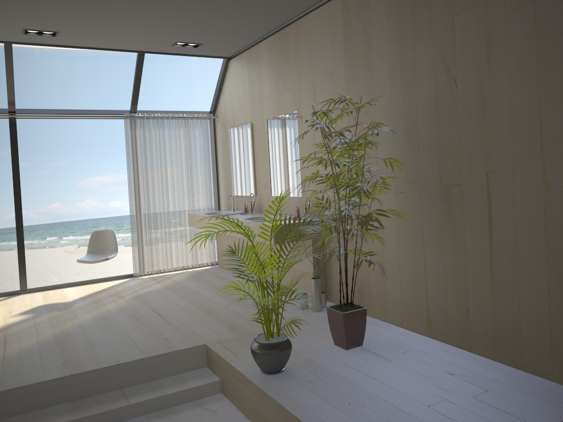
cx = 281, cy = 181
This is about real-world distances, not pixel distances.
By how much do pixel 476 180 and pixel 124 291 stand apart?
4.06 m

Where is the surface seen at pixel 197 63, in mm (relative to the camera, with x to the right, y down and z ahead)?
(-2866, -4022, 16528)

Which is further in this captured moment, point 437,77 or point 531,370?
point 437,77

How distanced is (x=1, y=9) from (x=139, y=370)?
10.5ft

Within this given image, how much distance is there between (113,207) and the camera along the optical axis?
15.8 meters

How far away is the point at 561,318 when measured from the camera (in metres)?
2.62

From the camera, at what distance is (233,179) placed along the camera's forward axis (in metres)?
6.32

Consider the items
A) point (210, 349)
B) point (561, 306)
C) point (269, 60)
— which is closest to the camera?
point (561, 306)

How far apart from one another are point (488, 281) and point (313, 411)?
1352mm

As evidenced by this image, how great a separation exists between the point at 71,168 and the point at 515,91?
14.9 metres

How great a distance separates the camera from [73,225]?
50.5ft

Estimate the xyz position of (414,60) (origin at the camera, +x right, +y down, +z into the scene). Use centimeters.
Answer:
(94, -86, 344)

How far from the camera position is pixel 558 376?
265cm

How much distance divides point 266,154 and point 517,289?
3.22 meters

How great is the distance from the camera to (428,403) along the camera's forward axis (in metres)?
2.51

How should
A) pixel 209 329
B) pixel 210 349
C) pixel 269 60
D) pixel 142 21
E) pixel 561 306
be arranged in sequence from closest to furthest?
pixel 561 306 < pixel 210 349 < pixel 209 329 < pixel 142 21 < pixel 269 60

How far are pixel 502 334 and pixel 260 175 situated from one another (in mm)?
3302

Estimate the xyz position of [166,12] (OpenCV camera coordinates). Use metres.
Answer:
(-1.04, -1.54, 4.43)

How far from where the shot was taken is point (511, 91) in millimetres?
2800

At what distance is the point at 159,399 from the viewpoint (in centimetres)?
316

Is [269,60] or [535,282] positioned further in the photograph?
[269,60]

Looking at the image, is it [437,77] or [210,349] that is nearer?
[437,77]

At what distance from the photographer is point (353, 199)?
132 inches
